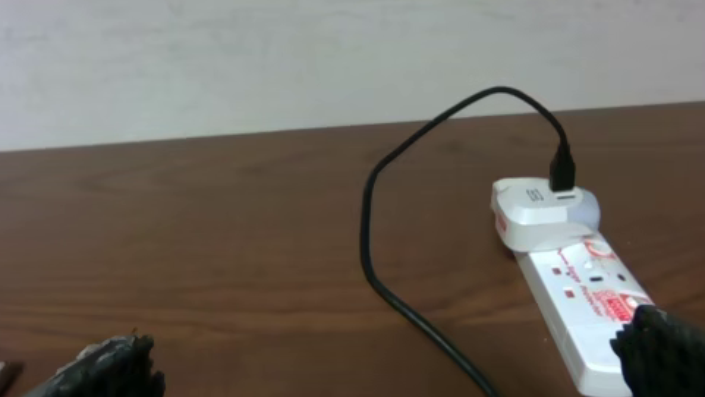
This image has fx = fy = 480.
Question: The spot at (362, 314) and the spot at (368, 252): which of them is farther from the lens?
Answer: the spot at (368, 252)

Question: What's the length of the vector from the spot at (134, 10) to the spot at (12, 388)? Give it in metres.
Answer: 0.430 meters

Question: Is it the spot at (12, 388) or the spot at (191, 255) that's farther from the camera?
Answer: the spot at (191, 255)

Question: Estimate the distance that separates the spot at (368, 252) and the spot at (380, 172). Give it in metres.
Answer: 0.134 meters

Question: For this image, determine the depth of the spot at (686, 318). Give it in metres.
Answer: 0.302 meters

Question: What depth would a depth sensor at the camera report for the spot at (380, 172)? Give it in metres.
Answer: 0.498 meters

